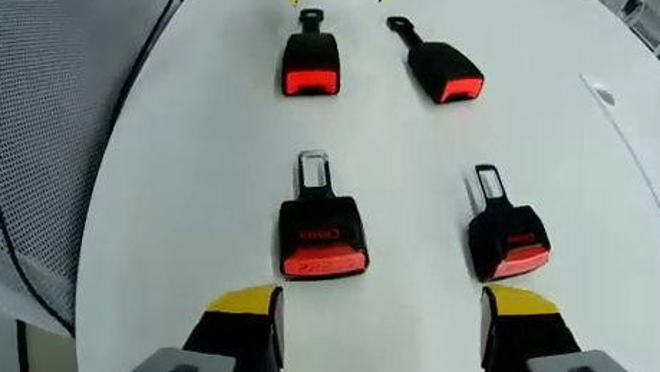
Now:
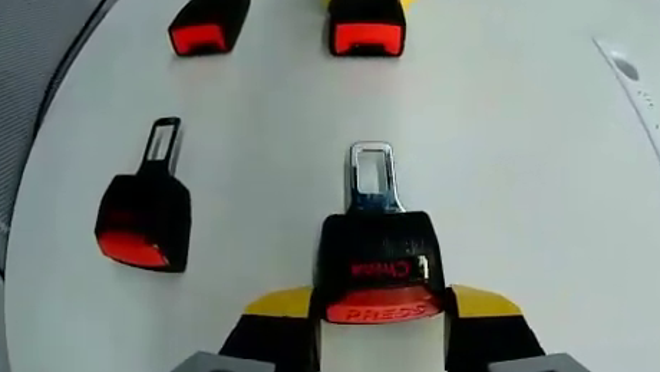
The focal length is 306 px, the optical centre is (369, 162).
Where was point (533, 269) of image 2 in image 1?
[573, 235]
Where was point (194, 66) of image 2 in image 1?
[302, 105]
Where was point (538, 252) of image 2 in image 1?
[574, 225]
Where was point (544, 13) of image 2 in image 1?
[543, 58]
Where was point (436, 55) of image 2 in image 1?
[486, 100]
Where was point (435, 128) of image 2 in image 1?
[501, 153]
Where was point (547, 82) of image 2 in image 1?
[556, 115]
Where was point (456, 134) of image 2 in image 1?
[514, 156]
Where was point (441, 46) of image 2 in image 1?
[487, 93]
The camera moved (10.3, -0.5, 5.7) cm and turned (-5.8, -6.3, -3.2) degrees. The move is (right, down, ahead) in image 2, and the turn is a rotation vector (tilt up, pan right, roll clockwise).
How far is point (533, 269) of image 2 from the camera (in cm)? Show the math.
In image 1: (573, 235)
Lens distortion: too large to triangulate
Estimated depth ≈ 13.5 cm
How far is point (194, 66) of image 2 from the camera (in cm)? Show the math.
In image 1: (302, 105)
Lens distortion: too large to triangulate
Estimated depth ≈ 18.9 cm
